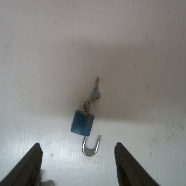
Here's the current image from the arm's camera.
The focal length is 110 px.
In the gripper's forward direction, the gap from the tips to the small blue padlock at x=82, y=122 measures 1.7 inches.
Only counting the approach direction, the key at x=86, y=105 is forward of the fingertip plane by 2.3 inches.
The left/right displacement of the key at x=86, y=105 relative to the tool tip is 0.5 inches to the right.
